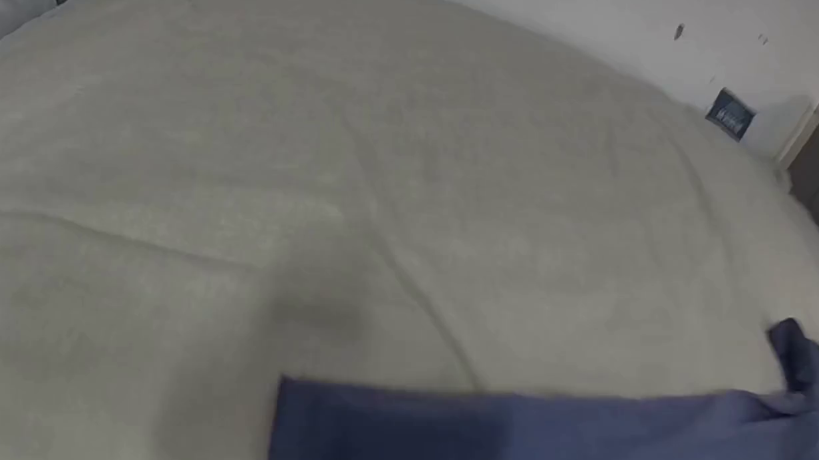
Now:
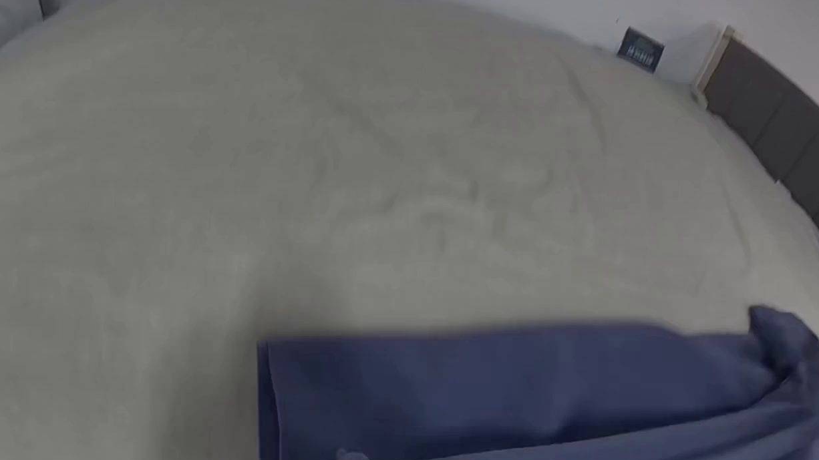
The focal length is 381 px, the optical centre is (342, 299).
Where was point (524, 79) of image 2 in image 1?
[651, 193]
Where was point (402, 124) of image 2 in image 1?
[504, 342]
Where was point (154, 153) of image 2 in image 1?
[68, 385]
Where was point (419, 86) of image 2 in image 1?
[530, 227]
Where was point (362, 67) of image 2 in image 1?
[442, 175]
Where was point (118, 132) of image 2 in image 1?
[27, 304]
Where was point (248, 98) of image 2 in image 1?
[237, 251]
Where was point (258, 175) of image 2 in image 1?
out of view
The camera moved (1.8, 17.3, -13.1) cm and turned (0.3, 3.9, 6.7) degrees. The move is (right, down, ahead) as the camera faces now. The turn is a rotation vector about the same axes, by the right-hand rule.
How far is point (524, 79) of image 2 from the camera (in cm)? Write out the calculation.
Same point in image 1: (651, 193)
Lens distortion: too large to triangulate
Depth ≈ 44.5 cm
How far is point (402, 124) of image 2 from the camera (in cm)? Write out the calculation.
Same point in image 1: (504, 342)
Lens distortion: too large to triangulate
Depth ≈ 32.0 cm
